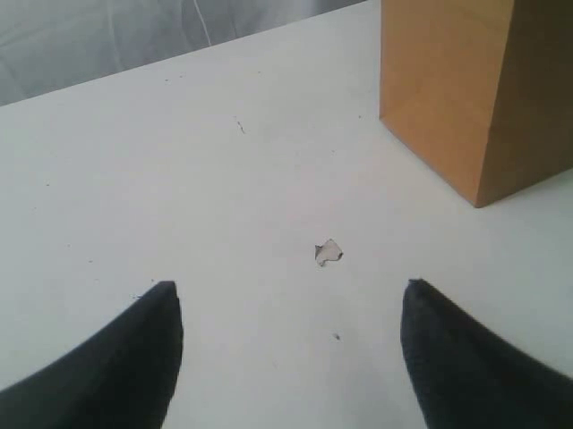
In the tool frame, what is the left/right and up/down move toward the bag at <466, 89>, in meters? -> 0.118 m to the right; 0.034 m up
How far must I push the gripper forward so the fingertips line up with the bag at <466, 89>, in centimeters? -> 20.0 cm
